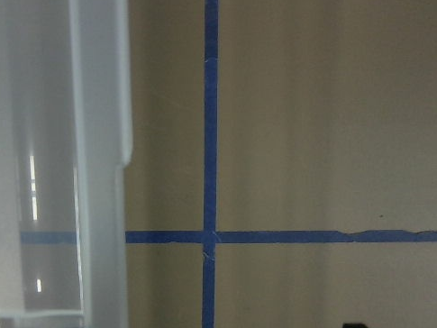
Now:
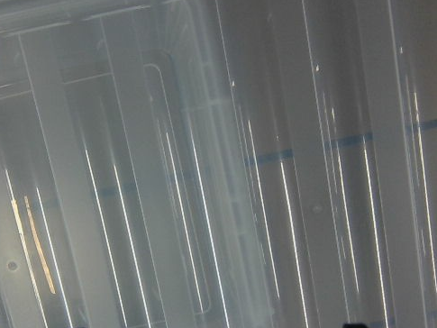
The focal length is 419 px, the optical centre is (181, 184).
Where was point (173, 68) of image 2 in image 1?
out of view
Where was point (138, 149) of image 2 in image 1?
out of view
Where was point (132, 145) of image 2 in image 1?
out of view
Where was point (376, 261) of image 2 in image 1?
out of view
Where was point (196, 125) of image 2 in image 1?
out of view
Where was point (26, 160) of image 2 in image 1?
out of view
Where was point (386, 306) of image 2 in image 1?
out of view
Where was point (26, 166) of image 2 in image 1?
out of view
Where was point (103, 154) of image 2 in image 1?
out of view
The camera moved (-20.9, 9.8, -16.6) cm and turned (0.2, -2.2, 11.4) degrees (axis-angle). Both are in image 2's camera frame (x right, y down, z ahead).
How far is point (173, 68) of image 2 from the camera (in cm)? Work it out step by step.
Match in image 1: out of view, so can't triangulate
Depth by eye ≈ 48.0 cm
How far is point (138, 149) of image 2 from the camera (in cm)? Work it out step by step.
Match in image 1: out of view, so can't triangulate
Depth by eye ≈ 49.1 cm
